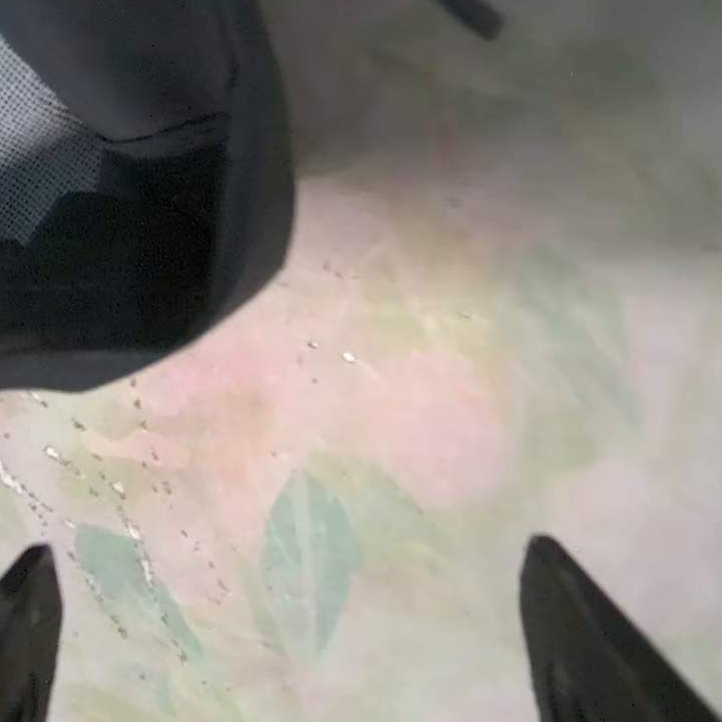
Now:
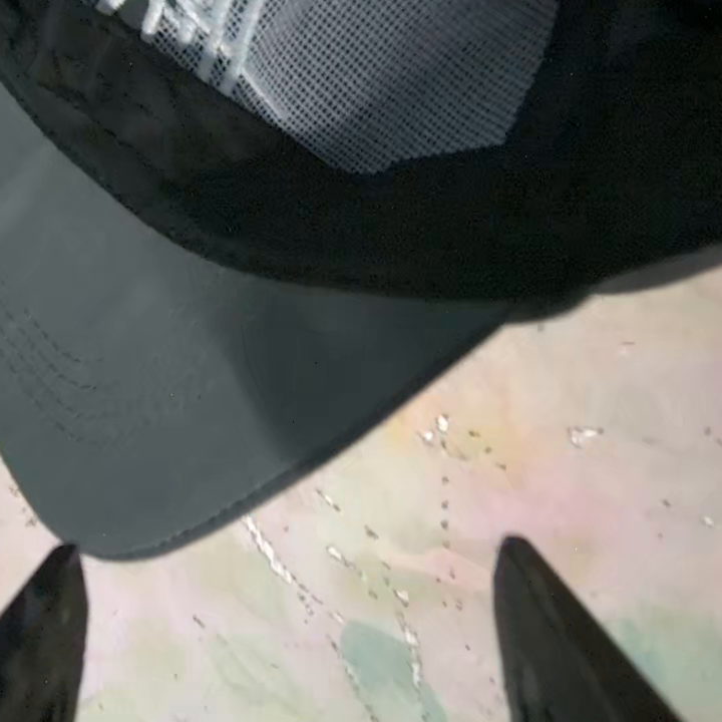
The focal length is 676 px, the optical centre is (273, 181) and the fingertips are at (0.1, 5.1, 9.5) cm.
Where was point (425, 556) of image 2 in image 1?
[128, 440]
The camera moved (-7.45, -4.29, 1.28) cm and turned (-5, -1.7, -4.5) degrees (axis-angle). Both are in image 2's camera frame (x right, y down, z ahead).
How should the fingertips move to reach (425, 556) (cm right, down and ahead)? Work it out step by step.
Match in image 1: (128, 440)
Lens distortion: small
Without the rotation = (128, 440) rotated by (5, 1.7, 4.5) degrees = (136, 362)
Parallax in x = 136 - 425 = -289 px
Pixels from centre = 136 - 273 = -137 px
Depth = (focal length * move right - pixels from centre * move ahead) / parallax = (676 * (-7.45) - (-137) * 1.28) / (-289) = (-5036.2 - (-175.36)) / (-289) = -4860.84 / (-289) = 16.8 cm
Right of the camera: about 3.8 cm
Down from the camera: about 8.7 cm
From the fingertips = (right, down, depth) - fingertips = (3.8, 8.7, 16.8) - (0.1, 5.1, 9.5) = (3.7, 3.6, 7.3) cm
Would closing now pinch that exact spot? no
